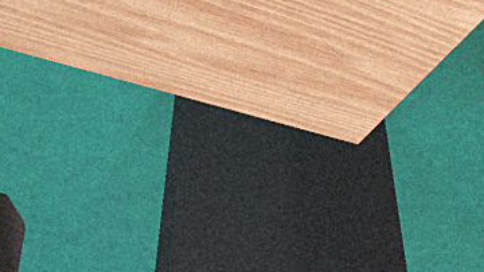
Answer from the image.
distance camera to the surface at (305, 113) (cm): 45.0
the surface at (305, 113) offset from gripper (L/R) (cm): 1.9 to the right
